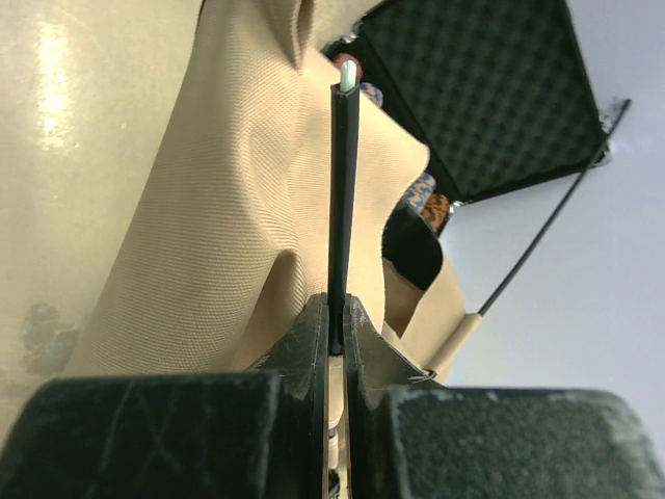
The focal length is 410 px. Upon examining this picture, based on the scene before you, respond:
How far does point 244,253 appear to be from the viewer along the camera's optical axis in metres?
0.11

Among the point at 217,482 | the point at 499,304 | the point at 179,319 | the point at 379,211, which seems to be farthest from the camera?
the point at 499,304

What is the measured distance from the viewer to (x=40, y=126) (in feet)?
1.05

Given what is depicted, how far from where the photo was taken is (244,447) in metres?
0.03

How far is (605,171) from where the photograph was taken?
1.651ft

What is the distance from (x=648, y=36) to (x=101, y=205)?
0.61 meters

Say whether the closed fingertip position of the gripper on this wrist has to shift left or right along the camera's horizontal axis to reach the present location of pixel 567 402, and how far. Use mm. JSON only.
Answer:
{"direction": "right", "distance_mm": 19}

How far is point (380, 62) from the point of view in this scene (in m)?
0.50

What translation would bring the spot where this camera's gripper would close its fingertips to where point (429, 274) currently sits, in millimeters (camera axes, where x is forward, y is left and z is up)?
(242, -86, 0)

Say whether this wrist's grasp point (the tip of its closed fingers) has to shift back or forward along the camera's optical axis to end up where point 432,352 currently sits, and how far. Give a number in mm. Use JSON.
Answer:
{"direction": "forward", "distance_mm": 204}

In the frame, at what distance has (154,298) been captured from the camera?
0.366 ft

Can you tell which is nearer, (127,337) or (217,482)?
(217,482)

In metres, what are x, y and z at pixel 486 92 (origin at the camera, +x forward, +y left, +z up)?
(0.490, -0.176, 0.198)

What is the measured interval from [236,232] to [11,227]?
31.0cm

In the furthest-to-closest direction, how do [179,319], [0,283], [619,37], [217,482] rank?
[619,37] > [0,283] > [179,319] > [217,482]

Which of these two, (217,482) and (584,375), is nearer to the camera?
(217,482)

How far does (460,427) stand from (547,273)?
1.955 feet

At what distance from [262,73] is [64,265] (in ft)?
1.03

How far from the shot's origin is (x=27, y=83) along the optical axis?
31.6 centimetres

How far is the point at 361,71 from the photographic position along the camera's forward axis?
0.48 m

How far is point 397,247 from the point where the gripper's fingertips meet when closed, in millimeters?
264

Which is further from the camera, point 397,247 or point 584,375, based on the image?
point 584,375

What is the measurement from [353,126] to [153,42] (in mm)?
375

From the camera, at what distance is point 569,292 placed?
538 mm

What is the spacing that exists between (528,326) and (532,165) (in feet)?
0.74

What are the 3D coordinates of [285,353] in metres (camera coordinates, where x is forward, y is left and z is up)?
(0.090, 0.012, -0.022)

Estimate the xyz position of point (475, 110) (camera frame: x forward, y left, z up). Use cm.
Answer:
(51.3, -17.0, 18.3)
